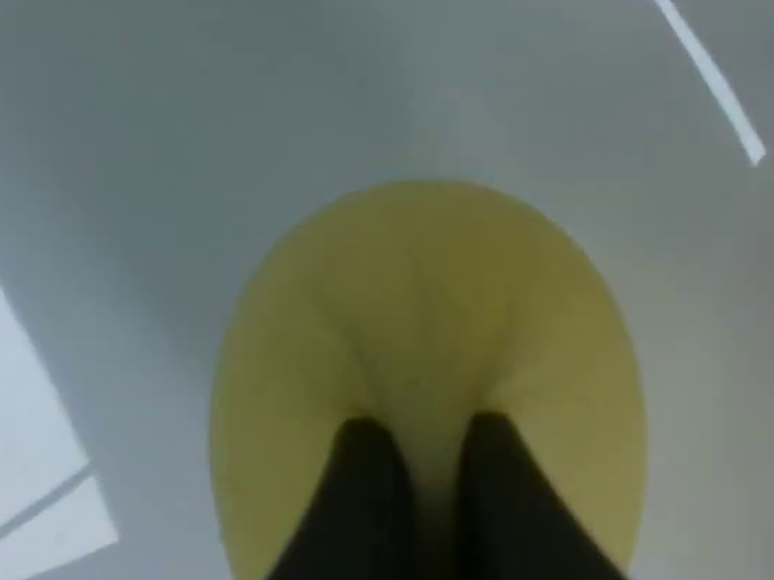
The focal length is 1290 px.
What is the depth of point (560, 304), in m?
0.126
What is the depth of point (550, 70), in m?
0.173
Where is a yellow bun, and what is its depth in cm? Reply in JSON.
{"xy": [425, 315], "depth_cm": 12.0}
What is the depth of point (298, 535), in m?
0.093
